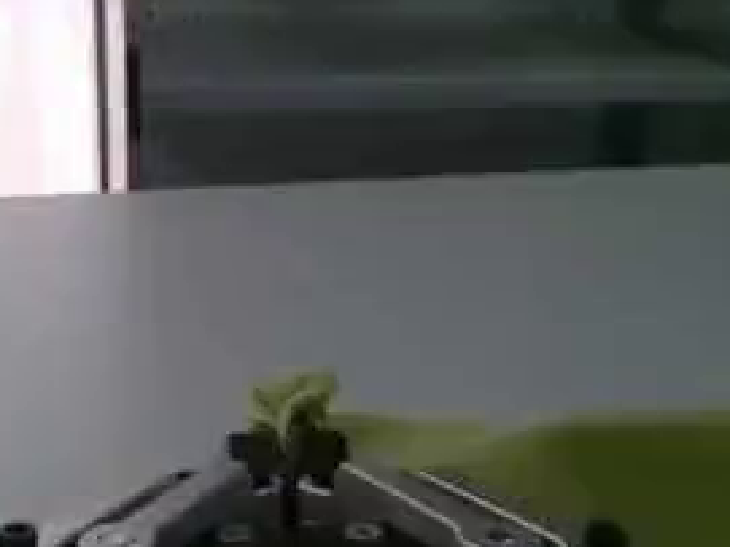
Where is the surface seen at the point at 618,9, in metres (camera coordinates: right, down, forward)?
(0.442, -0.471, 1.639)

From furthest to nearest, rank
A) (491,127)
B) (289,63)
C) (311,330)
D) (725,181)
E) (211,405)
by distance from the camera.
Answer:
(491,127), (289,63), (725,181), (311,330), (211,405)

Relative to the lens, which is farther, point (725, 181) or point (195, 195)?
point (725, 181)

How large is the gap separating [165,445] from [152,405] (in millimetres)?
27

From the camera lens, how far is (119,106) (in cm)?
99.2

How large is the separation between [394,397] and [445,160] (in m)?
1.29

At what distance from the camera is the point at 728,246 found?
0.56 m

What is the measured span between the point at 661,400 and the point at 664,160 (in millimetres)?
1457

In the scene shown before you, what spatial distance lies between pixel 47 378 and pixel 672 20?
151.3 centimetres

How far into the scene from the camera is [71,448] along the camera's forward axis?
324mm

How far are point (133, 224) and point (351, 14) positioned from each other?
106.0 cm

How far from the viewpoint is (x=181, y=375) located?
0.38m

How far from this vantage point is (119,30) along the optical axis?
95.3 centimetres

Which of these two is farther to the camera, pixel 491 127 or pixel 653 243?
pixel 491 127

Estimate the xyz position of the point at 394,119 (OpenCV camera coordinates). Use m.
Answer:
(0.046, -0.268, 1.563)

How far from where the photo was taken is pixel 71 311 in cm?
41.5

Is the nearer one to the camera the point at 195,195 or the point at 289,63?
the point at 195,195

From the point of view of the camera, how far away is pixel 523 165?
66.51 inches

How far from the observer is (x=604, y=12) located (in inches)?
64.52

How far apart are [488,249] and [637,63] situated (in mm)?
946

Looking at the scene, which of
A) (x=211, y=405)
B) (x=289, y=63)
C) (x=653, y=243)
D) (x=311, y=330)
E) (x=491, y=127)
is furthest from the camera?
(x=491, y=127)

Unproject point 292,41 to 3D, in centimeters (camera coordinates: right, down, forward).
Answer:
(-11.0, -34.3, 129.9)

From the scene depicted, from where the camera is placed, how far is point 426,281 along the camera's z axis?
1.582 ft
